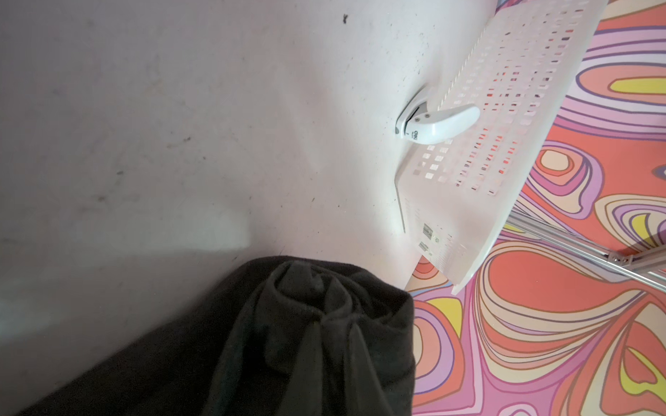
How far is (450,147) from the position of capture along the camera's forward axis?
240mm

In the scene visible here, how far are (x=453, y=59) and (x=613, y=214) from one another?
0.603 meters

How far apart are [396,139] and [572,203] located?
0.644m

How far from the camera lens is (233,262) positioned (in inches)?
4.91

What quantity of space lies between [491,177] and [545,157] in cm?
47.4

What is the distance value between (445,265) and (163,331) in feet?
0.932

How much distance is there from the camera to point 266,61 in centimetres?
9.3

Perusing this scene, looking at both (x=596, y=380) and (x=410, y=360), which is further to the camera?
(x=596, y=380)

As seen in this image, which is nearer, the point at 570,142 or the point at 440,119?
the point at 440,119

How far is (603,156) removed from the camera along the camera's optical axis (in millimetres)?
452

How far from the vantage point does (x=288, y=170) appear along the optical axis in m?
0.128

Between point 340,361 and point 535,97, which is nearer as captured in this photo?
point 340,361

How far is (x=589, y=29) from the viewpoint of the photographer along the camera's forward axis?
22.0cm

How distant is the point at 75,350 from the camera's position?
8.3 cm

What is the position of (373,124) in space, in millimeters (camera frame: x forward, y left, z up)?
(181, -31, 60)

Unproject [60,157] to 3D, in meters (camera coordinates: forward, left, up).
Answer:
(0.060, 0.069, 0.012)

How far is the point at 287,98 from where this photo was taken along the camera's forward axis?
0.355 ft

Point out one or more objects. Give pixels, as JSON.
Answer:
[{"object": "bunched roll", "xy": [288, 344]}]
